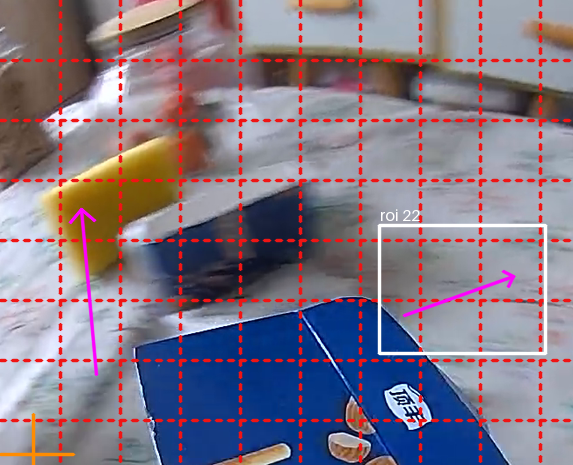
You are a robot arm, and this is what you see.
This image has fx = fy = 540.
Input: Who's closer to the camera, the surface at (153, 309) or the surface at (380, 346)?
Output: The surface at (380, 346)
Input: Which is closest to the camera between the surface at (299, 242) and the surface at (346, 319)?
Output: The surface at (346, 319)
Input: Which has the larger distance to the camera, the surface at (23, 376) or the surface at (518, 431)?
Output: The surface at (23, 376)
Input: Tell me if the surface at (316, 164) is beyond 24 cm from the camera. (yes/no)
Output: Yes
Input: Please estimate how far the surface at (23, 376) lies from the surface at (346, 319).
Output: About 23.2 cm
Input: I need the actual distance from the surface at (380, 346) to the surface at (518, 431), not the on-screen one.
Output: About 12.1 cm
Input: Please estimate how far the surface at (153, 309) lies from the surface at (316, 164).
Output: About 16.1 cm
